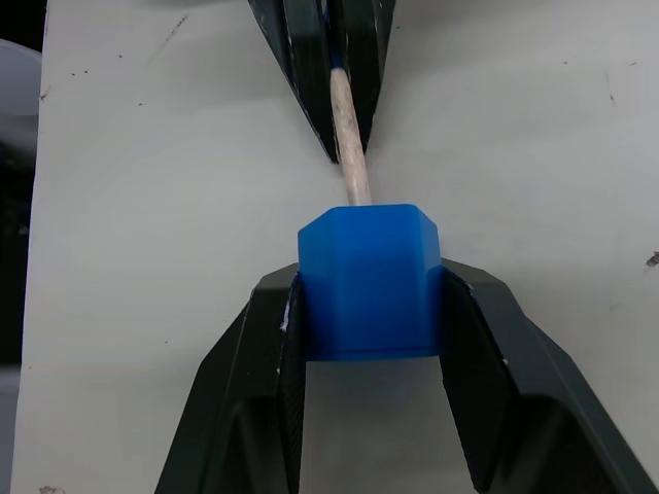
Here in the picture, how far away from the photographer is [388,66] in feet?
0.374

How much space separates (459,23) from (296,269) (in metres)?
0.089

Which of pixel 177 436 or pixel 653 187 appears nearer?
pixel 177 436

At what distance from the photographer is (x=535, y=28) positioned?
117mm

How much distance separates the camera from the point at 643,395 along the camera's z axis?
8.8 centimetres

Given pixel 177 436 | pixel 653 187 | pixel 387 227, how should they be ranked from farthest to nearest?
1. pixel 653 187
2. pixel 387 227
3. pixel 177 436

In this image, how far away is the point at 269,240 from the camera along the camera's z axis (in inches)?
4.06

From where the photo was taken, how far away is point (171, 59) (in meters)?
0.124

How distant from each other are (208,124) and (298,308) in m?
0.066

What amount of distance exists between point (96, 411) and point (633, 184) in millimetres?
145

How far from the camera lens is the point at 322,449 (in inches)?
3.11

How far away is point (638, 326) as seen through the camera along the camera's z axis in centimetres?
9.2

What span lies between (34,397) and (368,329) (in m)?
0.086

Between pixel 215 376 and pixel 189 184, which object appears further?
pixel 189 184

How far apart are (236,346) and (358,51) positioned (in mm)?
70

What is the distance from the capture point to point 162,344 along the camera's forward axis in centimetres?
9.9

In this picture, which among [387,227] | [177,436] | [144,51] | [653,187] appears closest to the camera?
[177,436]

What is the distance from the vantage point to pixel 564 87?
0.111 m

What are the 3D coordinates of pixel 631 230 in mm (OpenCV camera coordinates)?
(75, -3, 99)

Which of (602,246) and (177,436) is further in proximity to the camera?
(602,246)

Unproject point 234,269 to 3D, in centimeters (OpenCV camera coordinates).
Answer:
(-2.4, 0.6, 10.2)

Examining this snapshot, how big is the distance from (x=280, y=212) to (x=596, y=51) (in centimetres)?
10.2

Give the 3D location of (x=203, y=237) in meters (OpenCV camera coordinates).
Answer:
(-0.033, -0.002, 0.106)
